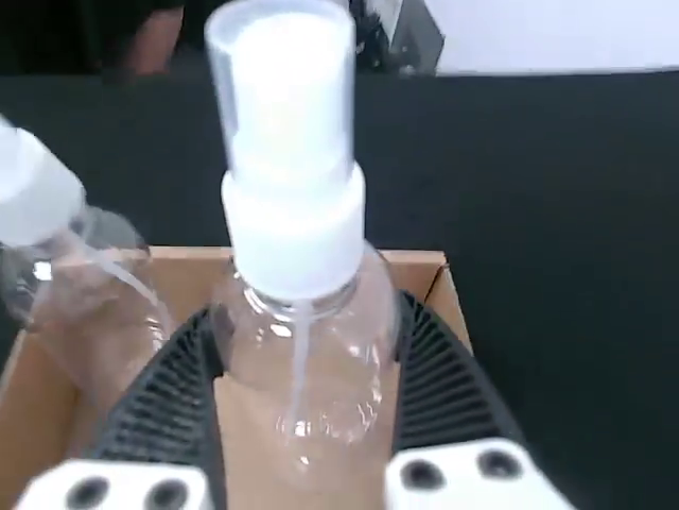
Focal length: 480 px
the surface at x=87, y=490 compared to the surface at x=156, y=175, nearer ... The surface at x=87, y=490.
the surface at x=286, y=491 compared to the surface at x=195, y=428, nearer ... The surface at x=195, y=428.
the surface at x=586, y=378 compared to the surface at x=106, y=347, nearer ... The surface at x=106, y=347.
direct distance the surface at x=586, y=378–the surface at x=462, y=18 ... 36.4 inches.
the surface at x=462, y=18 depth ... 38.3 inches.
